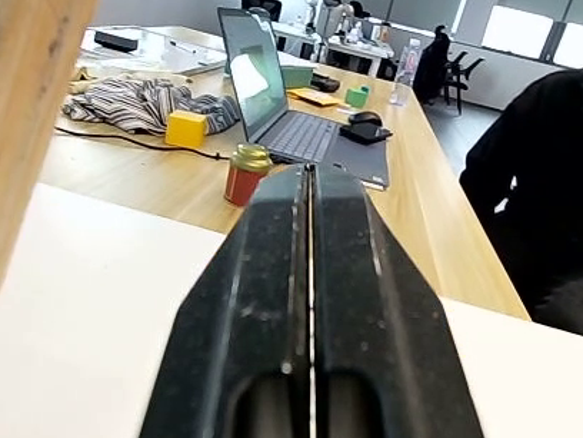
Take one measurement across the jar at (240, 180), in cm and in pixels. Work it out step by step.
Real size ≈ 8.1 cm
Opposite edges: (228, 201), (261, 146)
Size in pixels = √((261 - 228)² + (201 - 146)²) = 64 px
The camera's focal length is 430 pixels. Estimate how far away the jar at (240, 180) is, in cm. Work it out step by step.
Depth = focal length · real size / size in pixels = 430 · 8.1 / 64 = 54.4 cm
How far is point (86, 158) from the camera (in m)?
0.593
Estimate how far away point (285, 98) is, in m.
1.086
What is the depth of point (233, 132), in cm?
85.7
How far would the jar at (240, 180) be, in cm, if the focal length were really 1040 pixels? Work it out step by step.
Depth = focal length · real size / size in pixels = 1040 · 8.1 / 64 = 131.6 cm
